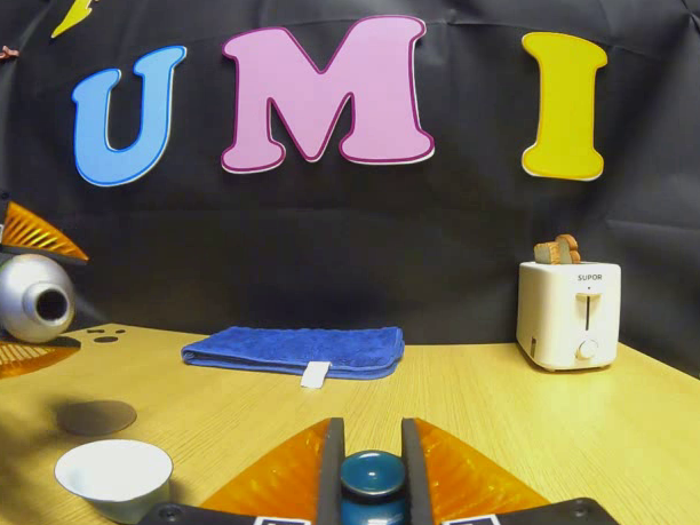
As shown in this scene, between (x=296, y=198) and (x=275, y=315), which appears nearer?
(x=296, y=198)

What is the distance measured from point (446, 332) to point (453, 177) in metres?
0.325

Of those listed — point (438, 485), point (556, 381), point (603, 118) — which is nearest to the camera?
point (438, 485)

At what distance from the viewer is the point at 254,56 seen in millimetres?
595

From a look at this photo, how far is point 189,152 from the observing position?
0.663 metres

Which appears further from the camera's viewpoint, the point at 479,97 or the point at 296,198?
the point at 296,198

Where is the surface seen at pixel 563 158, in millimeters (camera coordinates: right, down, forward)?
(362, -205, 529)

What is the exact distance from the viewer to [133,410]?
0.358 meters

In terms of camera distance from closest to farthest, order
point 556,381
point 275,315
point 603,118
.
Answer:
point 556,381 → point 603,118 → point 275,315

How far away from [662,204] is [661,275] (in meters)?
0.147

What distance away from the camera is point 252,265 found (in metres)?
0.702

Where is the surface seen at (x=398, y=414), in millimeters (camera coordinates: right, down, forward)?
(53, 194, 378)

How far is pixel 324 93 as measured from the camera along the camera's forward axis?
23.32 inches

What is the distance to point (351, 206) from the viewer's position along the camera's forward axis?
2.111 ft

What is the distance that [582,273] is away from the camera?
410mm

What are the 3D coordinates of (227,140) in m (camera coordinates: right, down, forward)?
(-0.240, -0.268, 0.648)

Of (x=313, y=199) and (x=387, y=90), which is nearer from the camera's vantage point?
(x=387, y=90)

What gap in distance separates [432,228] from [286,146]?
1.028 ft

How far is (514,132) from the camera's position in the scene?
54.3 centimetres

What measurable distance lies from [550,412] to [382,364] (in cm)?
25.9

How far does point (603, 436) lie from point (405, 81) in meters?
0.642

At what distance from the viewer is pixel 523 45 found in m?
0.486

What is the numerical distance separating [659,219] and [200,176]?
87.7 centimetres
